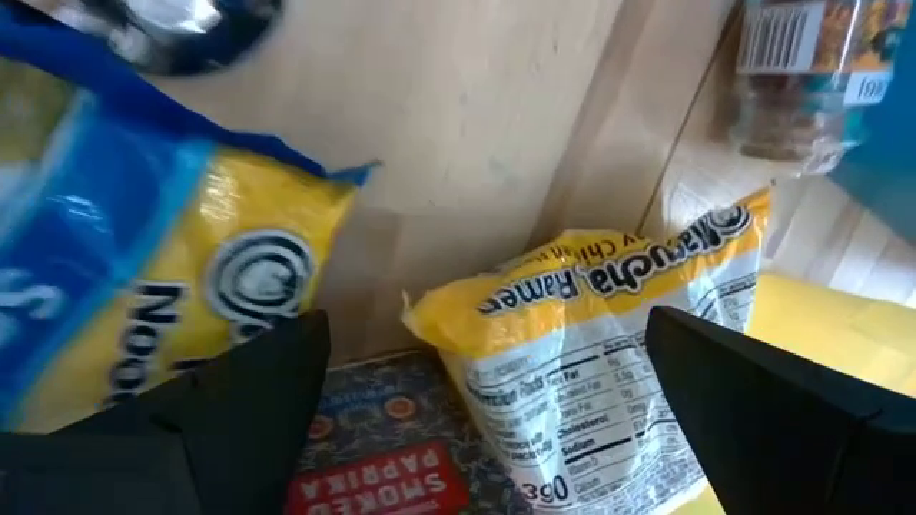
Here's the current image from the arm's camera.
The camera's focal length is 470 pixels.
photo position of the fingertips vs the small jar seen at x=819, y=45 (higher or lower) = lower
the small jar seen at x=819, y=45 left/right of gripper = right
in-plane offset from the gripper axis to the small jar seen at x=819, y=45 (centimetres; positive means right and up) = (9.7, 6.6)
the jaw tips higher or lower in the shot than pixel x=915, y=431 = higher
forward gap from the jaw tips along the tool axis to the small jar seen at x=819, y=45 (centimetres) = 5.5
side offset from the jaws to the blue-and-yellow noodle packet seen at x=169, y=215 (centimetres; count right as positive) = -6.2
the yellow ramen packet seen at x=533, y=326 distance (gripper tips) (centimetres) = 1.2
